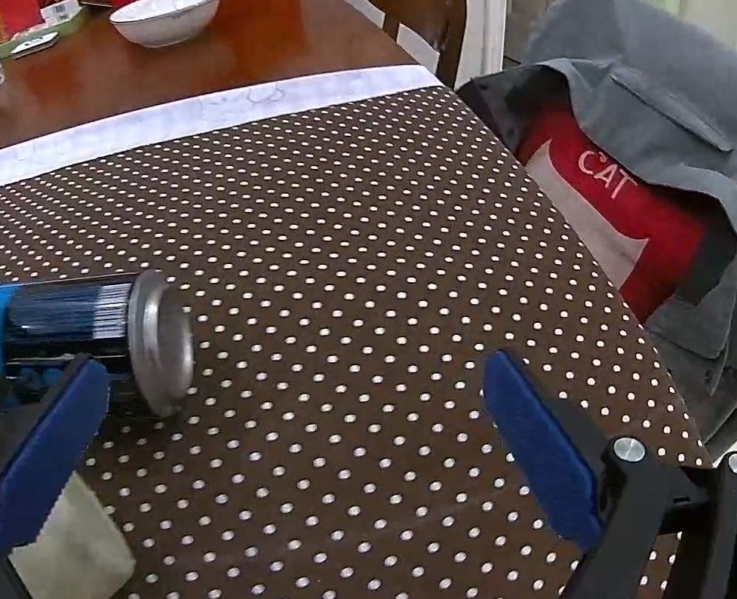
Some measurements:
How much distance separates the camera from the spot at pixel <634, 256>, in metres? 0.44 metres
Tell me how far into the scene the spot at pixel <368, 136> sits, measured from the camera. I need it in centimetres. 34 centimetres
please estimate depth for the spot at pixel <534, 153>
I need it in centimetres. 55 centimetres
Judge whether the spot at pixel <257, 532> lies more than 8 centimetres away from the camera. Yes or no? Yes
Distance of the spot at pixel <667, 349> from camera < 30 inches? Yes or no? Yes
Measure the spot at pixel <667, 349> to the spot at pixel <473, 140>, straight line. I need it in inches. 12 inches
